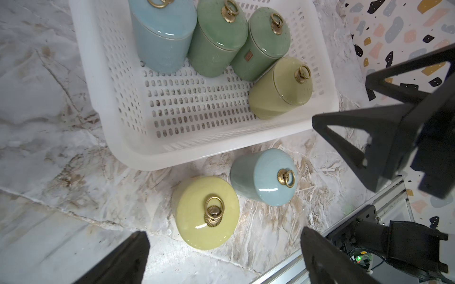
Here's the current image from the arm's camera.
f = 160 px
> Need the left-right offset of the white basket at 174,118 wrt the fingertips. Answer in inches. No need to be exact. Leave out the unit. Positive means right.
-3
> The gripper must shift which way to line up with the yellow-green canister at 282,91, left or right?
right
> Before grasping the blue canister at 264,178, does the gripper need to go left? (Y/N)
N
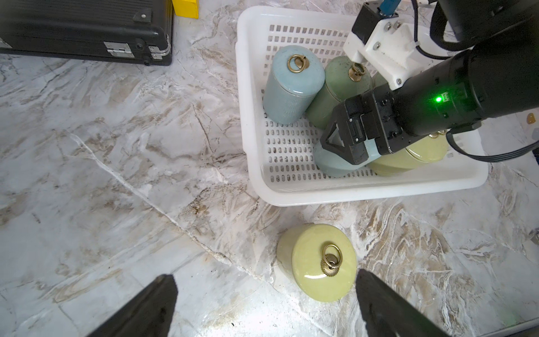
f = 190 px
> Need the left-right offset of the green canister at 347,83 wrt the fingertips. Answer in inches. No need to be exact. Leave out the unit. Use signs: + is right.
5
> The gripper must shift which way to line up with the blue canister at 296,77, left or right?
right
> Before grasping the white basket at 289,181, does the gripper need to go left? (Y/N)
N
